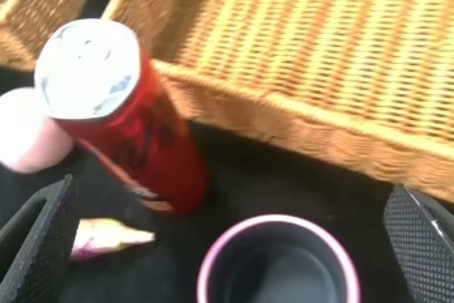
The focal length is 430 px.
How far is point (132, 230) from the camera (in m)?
0.309
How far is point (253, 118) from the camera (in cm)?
28.2
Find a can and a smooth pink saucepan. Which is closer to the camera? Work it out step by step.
Can: at (106, 99), depth ≈ 18.4 cm
Smooth pink saucepan: at (277, 278), depth ≈ 29.0 cm
Comparison: 18.4 < 29.0
Answer: can
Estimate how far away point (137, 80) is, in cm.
18.5
